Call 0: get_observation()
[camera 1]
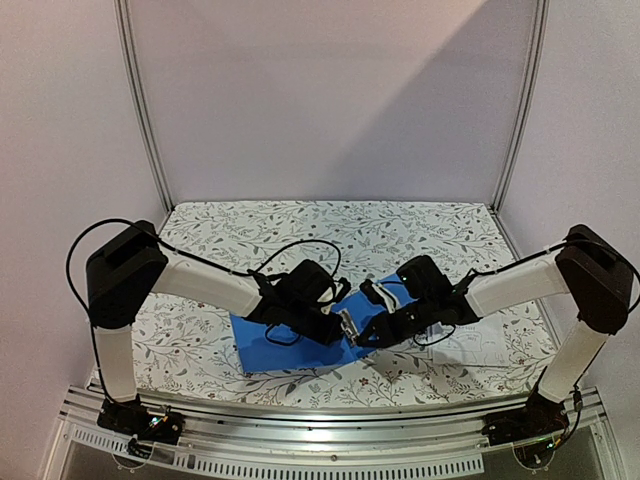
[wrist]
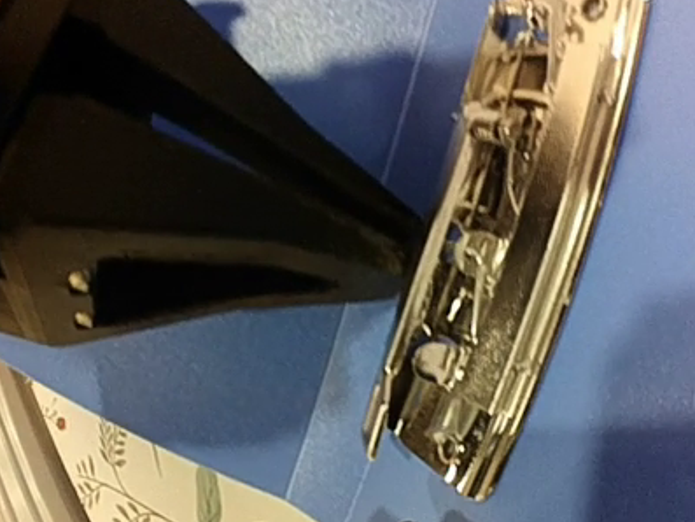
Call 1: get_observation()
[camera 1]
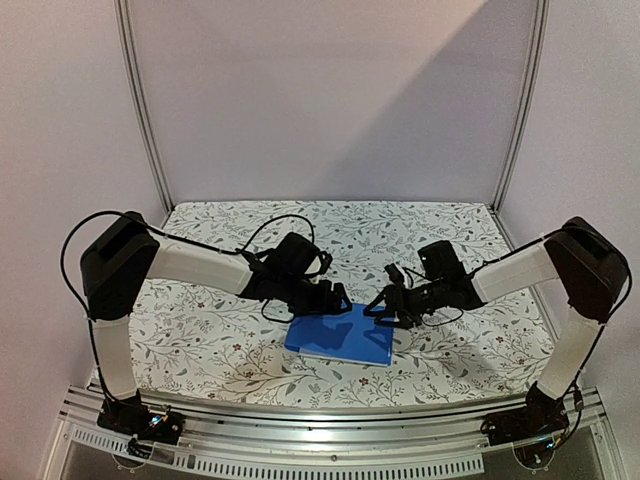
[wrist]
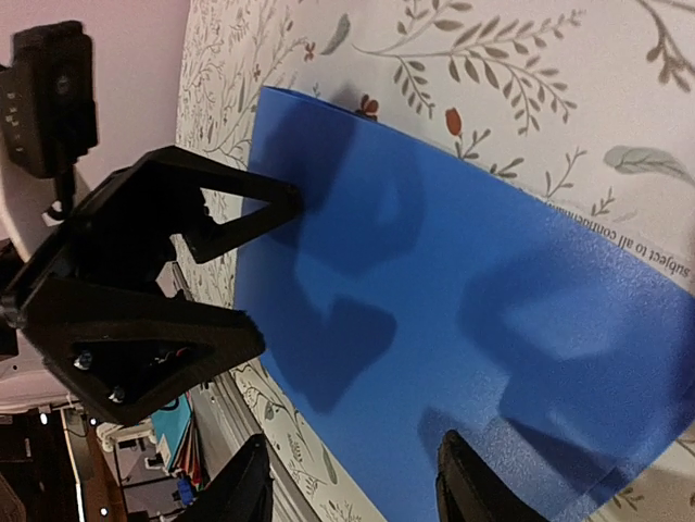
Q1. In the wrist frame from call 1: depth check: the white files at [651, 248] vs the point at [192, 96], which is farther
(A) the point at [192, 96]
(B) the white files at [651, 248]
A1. A

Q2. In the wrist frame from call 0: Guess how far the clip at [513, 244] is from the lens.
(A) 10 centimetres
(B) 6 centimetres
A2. A

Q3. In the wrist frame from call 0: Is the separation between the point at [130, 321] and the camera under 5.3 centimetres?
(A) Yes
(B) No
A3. B

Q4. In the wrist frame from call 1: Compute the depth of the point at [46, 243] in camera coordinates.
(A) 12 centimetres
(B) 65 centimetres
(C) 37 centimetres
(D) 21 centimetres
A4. A

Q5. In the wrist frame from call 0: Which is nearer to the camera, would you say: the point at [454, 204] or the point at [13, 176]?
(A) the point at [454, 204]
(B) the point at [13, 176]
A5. B

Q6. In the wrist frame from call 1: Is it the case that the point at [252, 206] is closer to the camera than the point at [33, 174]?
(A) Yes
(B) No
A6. B

